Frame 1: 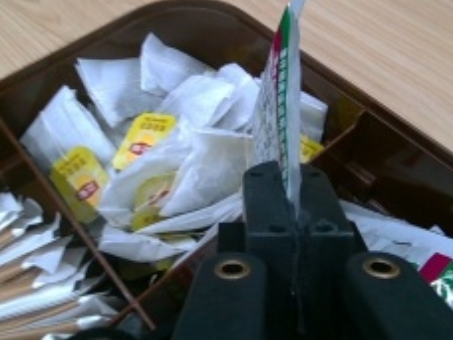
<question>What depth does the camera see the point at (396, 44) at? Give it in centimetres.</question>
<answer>roughly 29.5cm</answer>
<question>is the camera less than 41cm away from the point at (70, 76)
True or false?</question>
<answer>true</answer>
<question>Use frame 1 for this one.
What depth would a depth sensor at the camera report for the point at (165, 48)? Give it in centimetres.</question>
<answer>roughly 24.7cm</answer>
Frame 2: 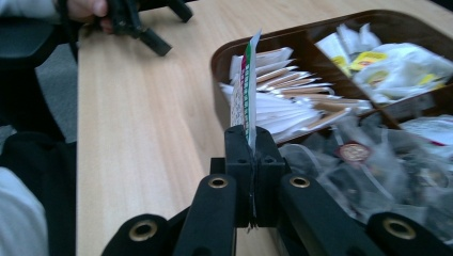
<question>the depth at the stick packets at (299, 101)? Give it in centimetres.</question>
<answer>roughly 20.5cm</answer>
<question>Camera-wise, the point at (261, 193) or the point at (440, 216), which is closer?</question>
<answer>the point at (261, 193)</answer>
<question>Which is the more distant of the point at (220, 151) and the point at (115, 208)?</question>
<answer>the point at (220, 151)</answer>
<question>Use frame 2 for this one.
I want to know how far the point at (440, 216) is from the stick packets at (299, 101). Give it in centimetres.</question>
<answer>roughly 12.2cm</answer>
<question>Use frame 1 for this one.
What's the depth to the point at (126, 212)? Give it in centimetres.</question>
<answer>roughly 18.6cm</answer>
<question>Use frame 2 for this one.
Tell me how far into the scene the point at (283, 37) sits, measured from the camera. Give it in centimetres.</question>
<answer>roughly 26.0cm</answer>
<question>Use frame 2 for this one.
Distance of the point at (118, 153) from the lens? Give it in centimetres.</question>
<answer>roughly 23.8cm</answer>
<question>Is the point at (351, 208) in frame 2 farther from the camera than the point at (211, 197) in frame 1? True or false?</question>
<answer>false</answer>
